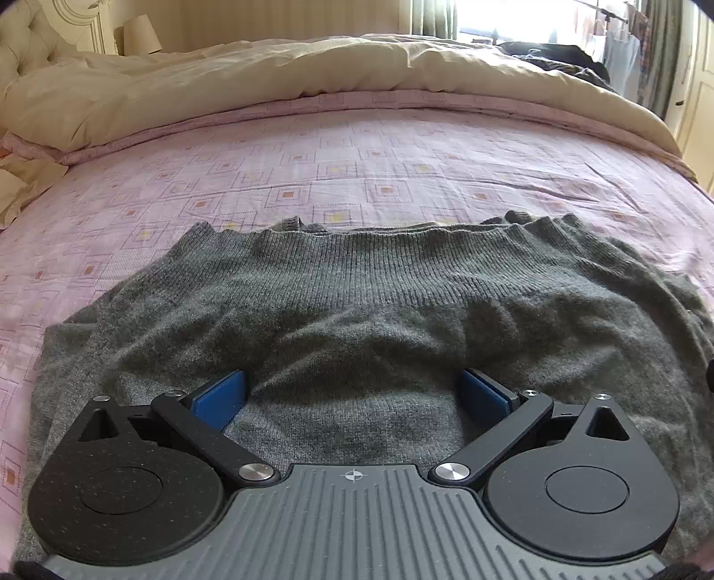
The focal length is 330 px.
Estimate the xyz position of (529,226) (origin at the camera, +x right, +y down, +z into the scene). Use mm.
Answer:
(124, -50, 205)

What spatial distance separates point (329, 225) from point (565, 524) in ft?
0.706

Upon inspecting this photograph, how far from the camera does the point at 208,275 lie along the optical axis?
0.182 meters

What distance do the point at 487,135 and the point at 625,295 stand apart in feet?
1.019

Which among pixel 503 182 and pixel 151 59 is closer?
pixel 503 182

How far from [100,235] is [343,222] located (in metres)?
0.227

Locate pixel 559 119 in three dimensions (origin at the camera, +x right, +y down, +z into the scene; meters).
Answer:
(0.377, -0.324, 0.452)

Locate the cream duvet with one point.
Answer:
(267, 75)

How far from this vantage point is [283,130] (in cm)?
39.1

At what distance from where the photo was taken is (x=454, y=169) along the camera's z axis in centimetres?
29.1

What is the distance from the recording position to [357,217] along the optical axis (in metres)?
0.233

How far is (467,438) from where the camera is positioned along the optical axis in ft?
0.361

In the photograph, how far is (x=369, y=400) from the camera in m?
0.125

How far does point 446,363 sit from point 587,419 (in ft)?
0.224

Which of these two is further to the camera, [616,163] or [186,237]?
[616,163]

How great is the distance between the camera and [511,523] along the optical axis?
4.3 cm

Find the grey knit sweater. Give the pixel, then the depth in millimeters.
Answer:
(357,304), 160 millimeters

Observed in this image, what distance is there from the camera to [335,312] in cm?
15.6

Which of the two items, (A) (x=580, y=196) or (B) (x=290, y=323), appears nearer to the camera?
(B) (x=290, y=323)

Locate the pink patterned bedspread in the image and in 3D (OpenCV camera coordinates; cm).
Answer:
(357, 151), at (0.5, -15.3, 32.4)
